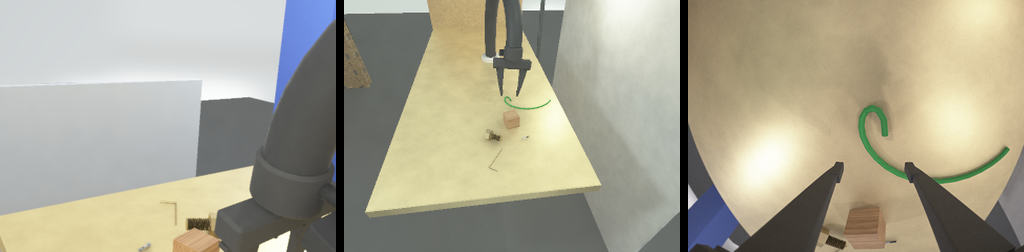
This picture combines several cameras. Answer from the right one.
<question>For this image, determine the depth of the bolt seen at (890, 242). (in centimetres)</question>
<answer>22.6</answer>
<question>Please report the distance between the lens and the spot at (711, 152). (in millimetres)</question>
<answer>233</answer>
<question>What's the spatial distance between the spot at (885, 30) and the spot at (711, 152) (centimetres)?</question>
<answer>35.1</answer>
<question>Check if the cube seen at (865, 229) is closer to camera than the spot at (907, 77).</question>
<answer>No</answer>
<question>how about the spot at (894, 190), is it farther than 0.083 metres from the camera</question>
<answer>Yes</answer>
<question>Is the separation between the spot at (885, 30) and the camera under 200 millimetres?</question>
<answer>Yes</answer>
